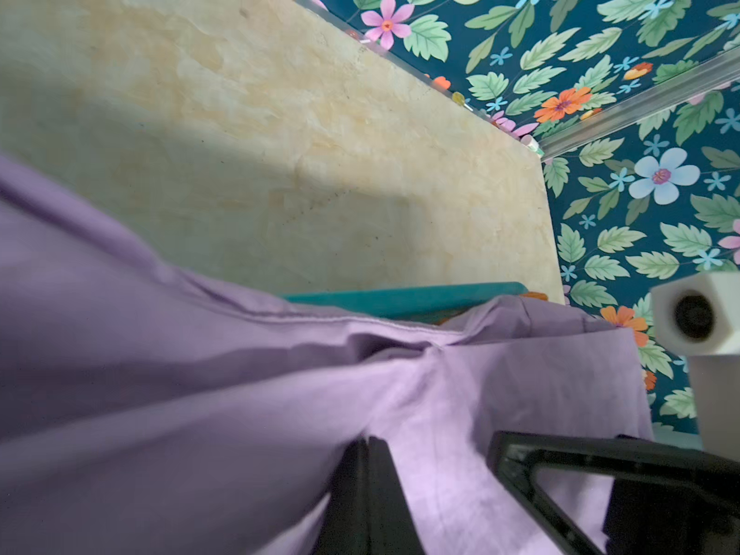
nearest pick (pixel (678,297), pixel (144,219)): pixel (678,297)
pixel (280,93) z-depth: 252 millimetres
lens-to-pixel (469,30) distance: 375 millimetres
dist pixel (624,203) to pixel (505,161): 269 millimetres
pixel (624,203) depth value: 579 millimetres
